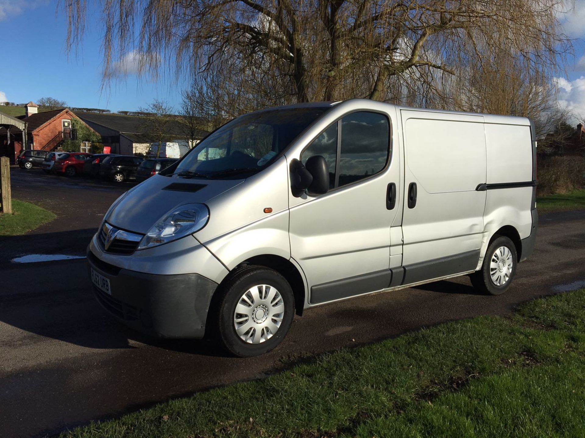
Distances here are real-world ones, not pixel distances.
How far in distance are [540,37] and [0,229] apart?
37.8 ft

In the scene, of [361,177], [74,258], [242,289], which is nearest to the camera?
[242,289]

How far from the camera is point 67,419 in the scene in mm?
3254

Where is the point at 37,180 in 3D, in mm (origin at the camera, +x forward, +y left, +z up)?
(26531, 13470, 2056)

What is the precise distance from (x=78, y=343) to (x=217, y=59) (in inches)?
291

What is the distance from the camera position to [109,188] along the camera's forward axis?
2403 cm

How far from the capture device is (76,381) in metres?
3.81

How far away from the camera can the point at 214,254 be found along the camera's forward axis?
3908 millimetres

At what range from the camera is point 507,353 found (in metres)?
4.25

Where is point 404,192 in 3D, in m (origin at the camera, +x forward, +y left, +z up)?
(5.10, -1.14, 0.27)

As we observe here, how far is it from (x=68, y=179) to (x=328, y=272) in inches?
1086

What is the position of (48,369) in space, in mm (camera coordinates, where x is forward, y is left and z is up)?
(4012, 1954, -1205)

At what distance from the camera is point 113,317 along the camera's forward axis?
16.6 ft

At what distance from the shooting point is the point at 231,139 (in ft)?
17.0

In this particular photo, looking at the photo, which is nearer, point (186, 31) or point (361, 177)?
point (361, 177)

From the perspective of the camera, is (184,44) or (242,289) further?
(184,44)

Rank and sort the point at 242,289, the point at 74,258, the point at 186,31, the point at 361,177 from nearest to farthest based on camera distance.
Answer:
the point at 242,289
the point at 361,177
the point at 74,258
the point at 186,31

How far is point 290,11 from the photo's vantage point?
30.7 ft

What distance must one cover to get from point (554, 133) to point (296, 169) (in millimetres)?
32207

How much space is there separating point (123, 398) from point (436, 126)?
4093 mm

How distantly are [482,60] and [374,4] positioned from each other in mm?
2572

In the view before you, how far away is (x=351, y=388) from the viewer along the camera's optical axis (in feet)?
11.5
